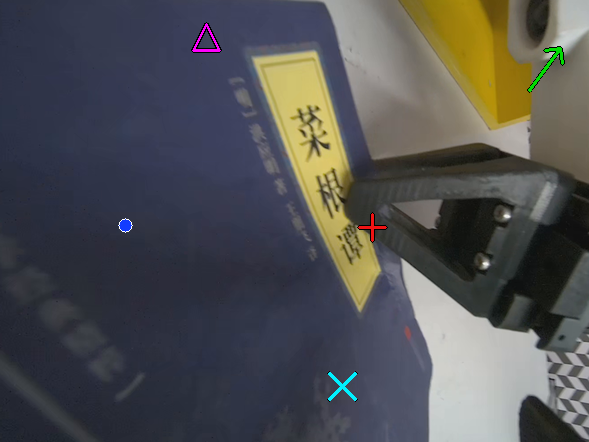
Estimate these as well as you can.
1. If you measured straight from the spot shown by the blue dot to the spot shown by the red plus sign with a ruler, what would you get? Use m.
0.076
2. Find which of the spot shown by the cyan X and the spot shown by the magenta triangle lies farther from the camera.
spot shown by the cyan X
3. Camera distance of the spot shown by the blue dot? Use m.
0.071
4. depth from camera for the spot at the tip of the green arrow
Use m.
0.104
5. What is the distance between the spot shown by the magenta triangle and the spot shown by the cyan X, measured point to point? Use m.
0.116
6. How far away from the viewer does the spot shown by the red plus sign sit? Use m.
0.111
